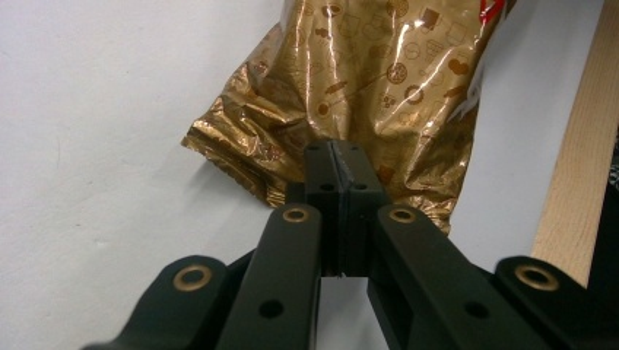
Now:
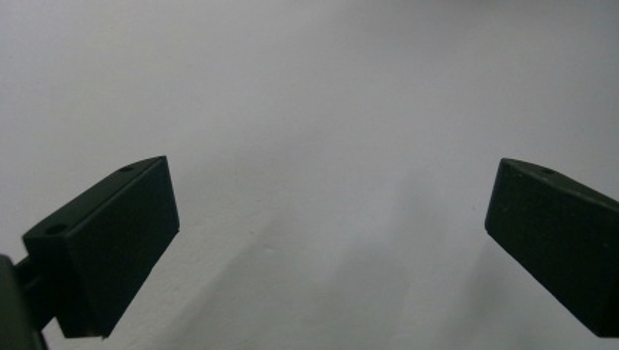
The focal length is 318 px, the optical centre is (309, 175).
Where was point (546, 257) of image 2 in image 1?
on the gripper
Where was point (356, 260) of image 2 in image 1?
[209, 244]
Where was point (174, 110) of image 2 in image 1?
out of view
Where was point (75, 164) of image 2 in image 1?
out of view
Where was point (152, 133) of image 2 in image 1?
out of view
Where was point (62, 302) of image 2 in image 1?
on the gripper
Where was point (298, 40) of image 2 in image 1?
out of view
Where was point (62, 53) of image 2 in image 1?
out of view
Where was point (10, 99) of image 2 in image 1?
out of view
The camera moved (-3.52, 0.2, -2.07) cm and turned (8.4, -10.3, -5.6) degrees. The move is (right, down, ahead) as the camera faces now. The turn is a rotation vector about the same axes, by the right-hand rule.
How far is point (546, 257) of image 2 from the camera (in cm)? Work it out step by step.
Match in image 1: it moves with the camera, so can't triangulate
Depth: about 7.2 cm
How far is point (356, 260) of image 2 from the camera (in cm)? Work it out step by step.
Match in image 1: (209, 244)
Lens distortion: small
Without the rotation = (209, 244) rotated by (-8.4, 10.3, 5.6) degrees = (258, 283)
Shift in x = 258 - 356 = -98 px
Pixels from centre = 258 - 309 = -51 px
Depth = (focal length * move right - pixels from centre * move ahead) / shift = (318 * (-3.52) - (-51) * (-2.07)) / (-98) = (-1119.36 - 105.57) / (-98) = -1224.93 / (-98) = 12.5 cm
